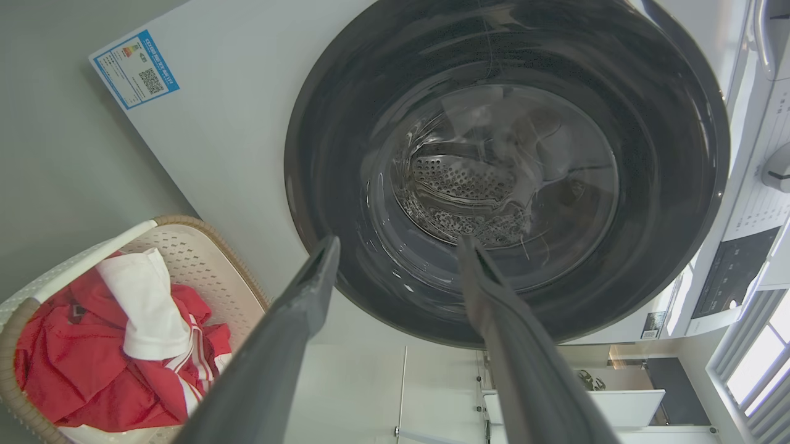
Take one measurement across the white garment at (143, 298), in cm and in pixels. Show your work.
Actual size ≈ 13.2 cm
Opposite edges: (129, 254), (164, 359)
Size in pixels = √((164 − 129)² + (359 − 254)²) = 111 px
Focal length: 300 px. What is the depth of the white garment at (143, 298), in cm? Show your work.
Depth = focal length × actual size / size in pixels = 300 × 13.2 / 111 = 35.7 cm
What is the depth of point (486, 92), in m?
0.310
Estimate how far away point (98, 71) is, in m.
0.354
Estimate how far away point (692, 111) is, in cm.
25.4
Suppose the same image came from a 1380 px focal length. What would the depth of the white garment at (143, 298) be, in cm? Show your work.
Depth = focal length × actual size / size in pixels = 1380 × 13.2 / 111 = 164.1 cm
